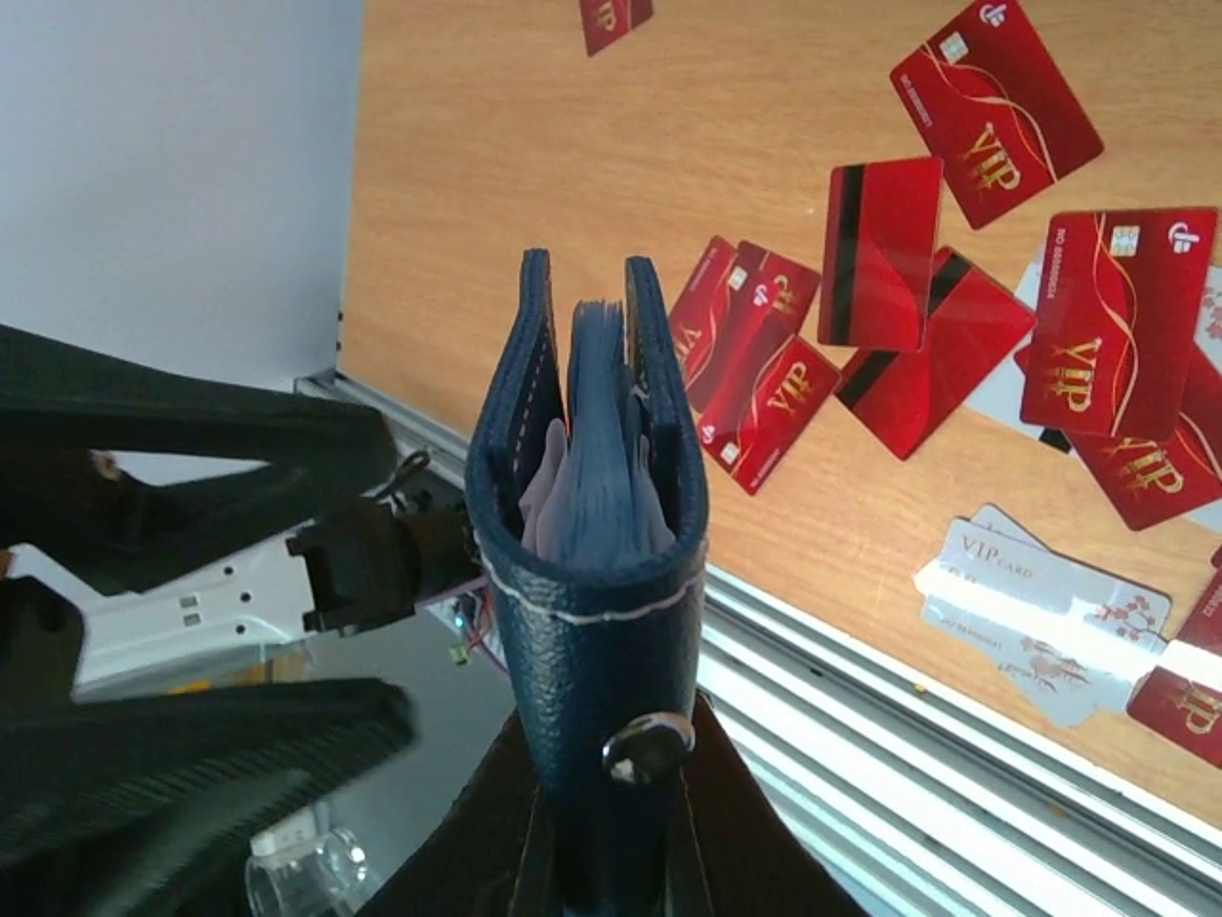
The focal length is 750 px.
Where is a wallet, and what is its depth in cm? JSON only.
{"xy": [587, 495], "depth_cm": 6.0}
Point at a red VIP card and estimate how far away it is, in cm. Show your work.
Location: (902, 392)
Opposite edges: (867, 425), (993, 281)
Size in pixels = sqrt((993 - 867)^2 + (425 - 281)^2) = 191 px
True size ≈ 8.3 cm
Depth = focal length * true size / size in pixels = 750 * 8.3 / 191 = 32.6 cm
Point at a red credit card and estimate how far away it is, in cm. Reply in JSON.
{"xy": [986, 96], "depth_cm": 31.1}
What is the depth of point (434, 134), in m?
0.575
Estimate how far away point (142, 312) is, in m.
0.646
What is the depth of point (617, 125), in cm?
45.0
